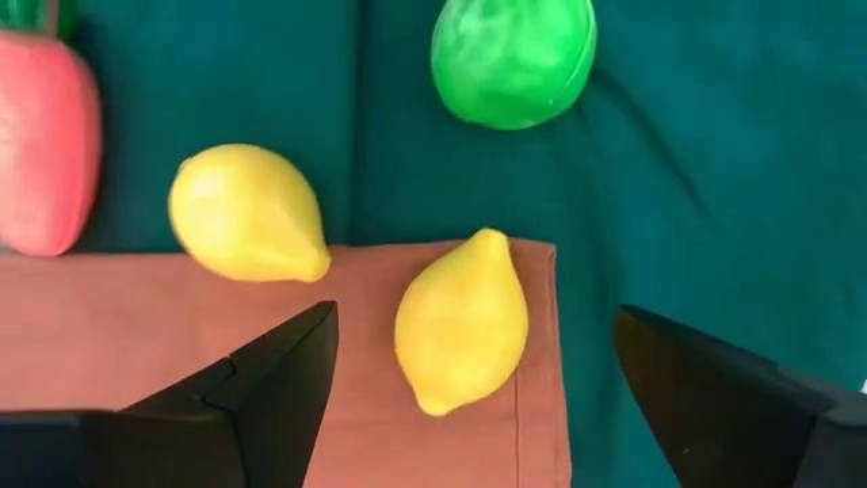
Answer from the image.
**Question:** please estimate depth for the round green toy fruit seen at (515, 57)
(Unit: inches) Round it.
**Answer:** 5 in

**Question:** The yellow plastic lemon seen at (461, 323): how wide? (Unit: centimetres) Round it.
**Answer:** 5 cm

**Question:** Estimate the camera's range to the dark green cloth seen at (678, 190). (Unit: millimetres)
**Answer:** 157 mm

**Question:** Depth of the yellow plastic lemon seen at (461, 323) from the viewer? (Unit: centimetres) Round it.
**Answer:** 13 cm

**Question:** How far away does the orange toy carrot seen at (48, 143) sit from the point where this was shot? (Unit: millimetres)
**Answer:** 140 mm

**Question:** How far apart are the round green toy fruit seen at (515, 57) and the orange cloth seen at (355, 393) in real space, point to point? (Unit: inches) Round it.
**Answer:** 5 in

